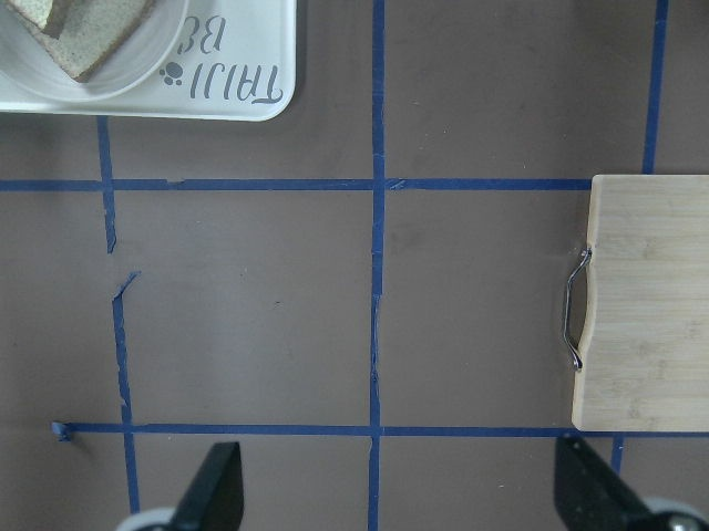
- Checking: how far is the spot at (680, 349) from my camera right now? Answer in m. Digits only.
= 0.466
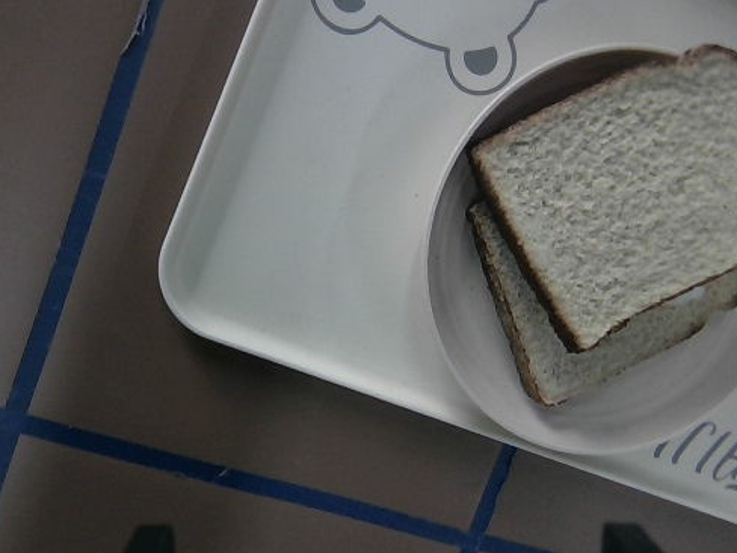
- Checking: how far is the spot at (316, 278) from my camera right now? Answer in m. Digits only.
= 0.352
